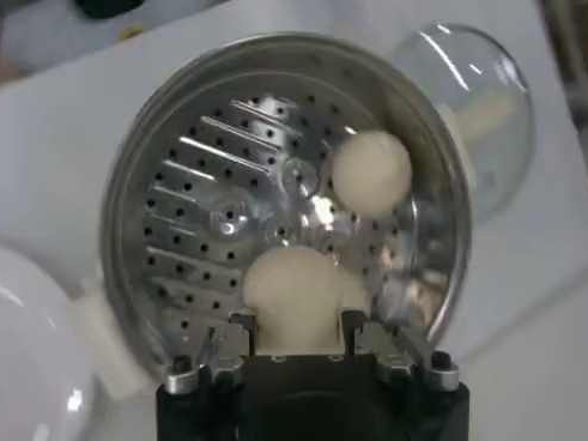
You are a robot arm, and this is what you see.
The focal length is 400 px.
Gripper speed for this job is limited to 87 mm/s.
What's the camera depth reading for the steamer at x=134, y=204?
Its depth is about 32.4 centimeters.
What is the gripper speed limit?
87 mm/s
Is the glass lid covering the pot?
No, it's off to the side.
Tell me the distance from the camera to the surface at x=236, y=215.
I'd say 35.3 centimeters.
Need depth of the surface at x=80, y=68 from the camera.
43.7 centimeters or so.
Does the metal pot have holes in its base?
Yes, many small holes.
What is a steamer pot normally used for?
It is used to cook food with hot steam.
